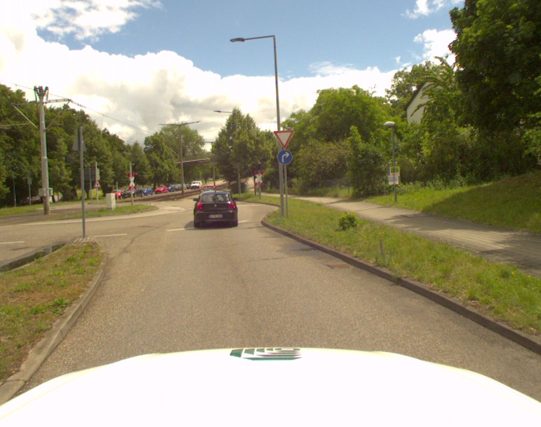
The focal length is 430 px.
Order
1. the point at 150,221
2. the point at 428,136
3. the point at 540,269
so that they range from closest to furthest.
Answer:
the point at 540,269 → the point at 150,221 → the point at 428,136

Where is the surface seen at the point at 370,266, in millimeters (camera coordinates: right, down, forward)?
(1765, 933, 7809)

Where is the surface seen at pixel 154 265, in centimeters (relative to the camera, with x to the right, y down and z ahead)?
(-238, 105, 883)

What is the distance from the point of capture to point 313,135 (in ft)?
140

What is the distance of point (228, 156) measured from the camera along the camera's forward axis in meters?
46.5

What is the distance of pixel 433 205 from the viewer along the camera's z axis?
1695 cm

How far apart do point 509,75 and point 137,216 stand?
1772cm

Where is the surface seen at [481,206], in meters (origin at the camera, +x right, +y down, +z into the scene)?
(6.99, -0.27, 14.50)

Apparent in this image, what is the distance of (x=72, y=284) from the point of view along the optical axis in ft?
21.5

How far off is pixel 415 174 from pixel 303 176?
17266mm

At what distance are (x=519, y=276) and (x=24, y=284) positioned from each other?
22.4 feet

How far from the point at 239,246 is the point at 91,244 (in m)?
3.81

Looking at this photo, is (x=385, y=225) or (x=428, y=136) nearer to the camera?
(x=385, y=225)

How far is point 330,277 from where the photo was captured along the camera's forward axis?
731 cm

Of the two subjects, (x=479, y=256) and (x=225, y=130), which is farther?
(x=225, y=130)

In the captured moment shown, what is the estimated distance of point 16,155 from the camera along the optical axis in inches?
1965

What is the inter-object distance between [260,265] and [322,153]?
27.7 m

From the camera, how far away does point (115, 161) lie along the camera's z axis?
68452mm

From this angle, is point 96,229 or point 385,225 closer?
point 385,225

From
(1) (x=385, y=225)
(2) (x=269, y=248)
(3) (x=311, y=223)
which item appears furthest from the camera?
(3) (x=311, y=223)

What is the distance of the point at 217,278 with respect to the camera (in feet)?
24.3

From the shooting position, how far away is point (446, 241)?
986 cm

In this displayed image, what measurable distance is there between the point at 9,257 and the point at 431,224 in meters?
11.5
